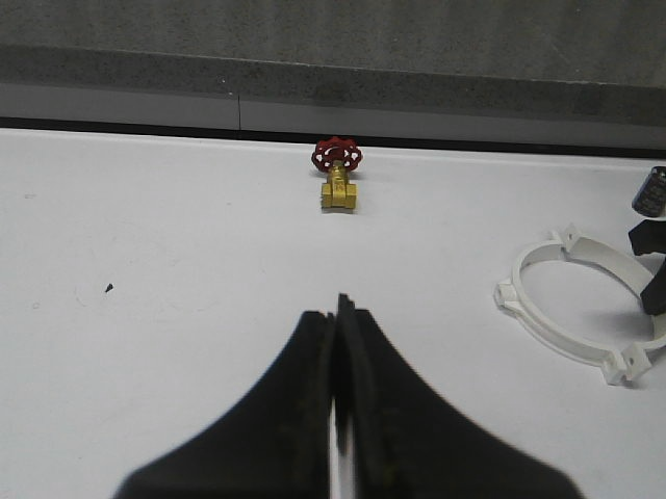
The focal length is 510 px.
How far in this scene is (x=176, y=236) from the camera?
0.457m

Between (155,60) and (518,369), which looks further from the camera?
(155,60)

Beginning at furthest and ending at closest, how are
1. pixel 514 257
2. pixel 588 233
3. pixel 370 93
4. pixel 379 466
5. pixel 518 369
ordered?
pixel 370 93, pixel 588 233, pixel 514 257, pixel 518 369, pixel 379 466

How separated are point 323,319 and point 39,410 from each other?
294mm

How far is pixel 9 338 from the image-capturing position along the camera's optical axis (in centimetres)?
36.5

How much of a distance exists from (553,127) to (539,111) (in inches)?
1.40

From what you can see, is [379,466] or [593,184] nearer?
[379,466]

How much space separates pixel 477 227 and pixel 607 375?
17.6 cm

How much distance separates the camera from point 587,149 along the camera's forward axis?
2.027ft

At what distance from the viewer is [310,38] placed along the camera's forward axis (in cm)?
56.7

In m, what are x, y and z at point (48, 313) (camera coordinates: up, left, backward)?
(-0.065, 0.213, -0.383)

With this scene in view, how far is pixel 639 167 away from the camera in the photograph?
1.988 feet

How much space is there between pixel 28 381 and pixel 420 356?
0.271 m

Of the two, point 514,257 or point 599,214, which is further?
point 599,214

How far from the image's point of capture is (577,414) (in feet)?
1.167

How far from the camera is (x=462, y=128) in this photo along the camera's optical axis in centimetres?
58.7

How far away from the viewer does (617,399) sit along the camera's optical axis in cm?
36.7

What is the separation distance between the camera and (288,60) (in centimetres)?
52.6

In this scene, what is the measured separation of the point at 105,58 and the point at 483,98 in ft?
1.287

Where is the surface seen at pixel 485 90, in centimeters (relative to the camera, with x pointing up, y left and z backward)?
(14.4, -16.1, -54.5)

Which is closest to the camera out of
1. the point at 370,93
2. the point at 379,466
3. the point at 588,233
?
the point at 379,466

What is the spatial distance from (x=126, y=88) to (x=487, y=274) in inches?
16.18

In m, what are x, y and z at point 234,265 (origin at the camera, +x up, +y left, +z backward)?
(-0.034, 0.085, -0.436)
